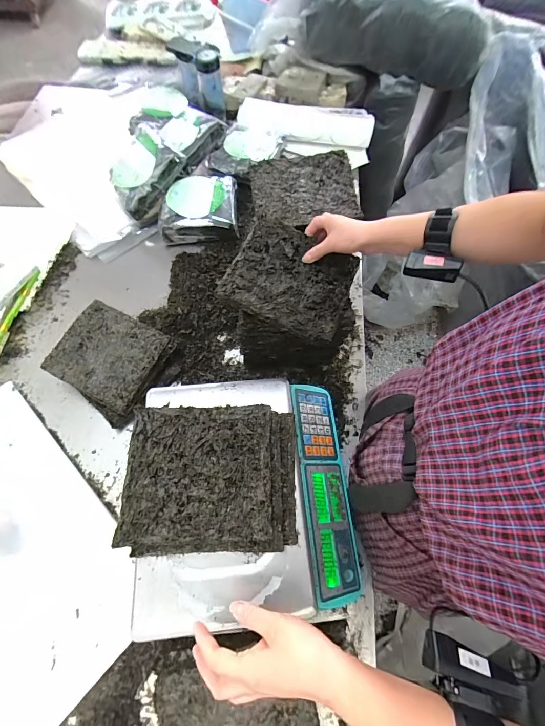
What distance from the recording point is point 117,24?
1.375m

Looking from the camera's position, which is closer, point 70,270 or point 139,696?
point 139,696

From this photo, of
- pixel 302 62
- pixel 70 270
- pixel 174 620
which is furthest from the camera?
pixel 302 62

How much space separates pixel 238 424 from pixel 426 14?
1.420 meters

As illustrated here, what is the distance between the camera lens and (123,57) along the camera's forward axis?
4.180ft

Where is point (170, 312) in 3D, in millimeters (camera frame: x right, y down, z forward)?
(-245, -121, 767)

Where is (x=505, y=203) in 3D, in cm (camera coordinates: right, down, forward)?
(29.5, -20.2, 40.5)

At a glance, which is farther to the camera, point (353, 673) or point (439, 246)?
point (439, 246)

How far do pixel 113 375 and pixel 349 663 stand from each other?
586mm

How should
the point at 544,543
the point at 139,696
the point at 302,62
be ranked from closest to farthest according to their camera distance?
1. the point at 544,543
2. the point at 139,696
3. the point at 302,62

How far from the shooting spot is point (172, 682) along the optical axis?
440 mm

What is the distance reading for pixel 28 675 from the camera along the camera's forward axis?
50.4 centimetres

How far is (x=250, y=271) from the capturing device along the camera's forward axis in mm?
530

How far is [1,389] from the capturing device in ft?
2.301

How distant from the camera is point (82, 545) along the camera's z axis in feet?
1.911

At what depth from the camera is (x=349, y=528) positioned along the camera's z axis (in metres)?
0.508

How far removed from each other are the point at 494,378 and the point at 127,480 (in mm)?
432

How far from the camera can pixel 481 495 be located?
0.251 metres

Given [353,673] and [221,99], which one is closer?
[353,673]

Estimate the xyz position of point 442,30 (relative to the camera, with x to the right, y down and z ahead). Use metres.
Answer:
(0.568, -1.110, 1.068)

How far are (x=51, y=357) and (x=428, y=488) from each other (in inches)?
27.61

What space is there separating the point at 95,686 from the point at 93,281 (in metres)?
0.828

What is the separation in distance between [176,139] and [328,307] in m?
0.857
